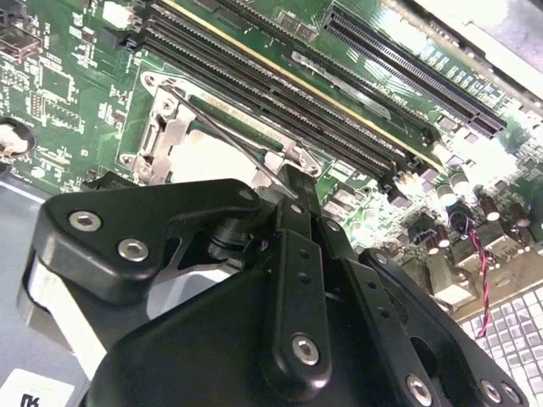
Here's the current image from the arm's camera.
Q: Camera-wise, the spot at (296, 290) or the spot at (293, 41), which is closer?
A: the spot at (293, 41)
B: the spot at (296, 290)
A: B: the spot at (296, 290)
Q: What is the depth value of the spot at (470, 365)?
A: 3 in
B: 7 in
C: 2 in
A: A: 3 in
Q: Does the spot at (472, 329) appear deeper in the image than the spot at (369, 348)?
A: No
B: Yes
A: B: Yes
Q: how far apart the spot at (472, 329) and the spot at (470, 365)
A: 5 in
B: 9 in
C: 3 in
D: 15 in
A: A: 5 in
Q: How much distance separates the camera from the spot at (392, 365)? Roughly is fine.
A: 3 in
Q: From where this photo was taken, how far away is the spot at (284, 244)?
A: 7 in
B: 4 in
A: B: 4 in
Q: what is distance between the spot at (293, 41) and the spot at (392, 365)
Roughly is fine.
A: 5 in
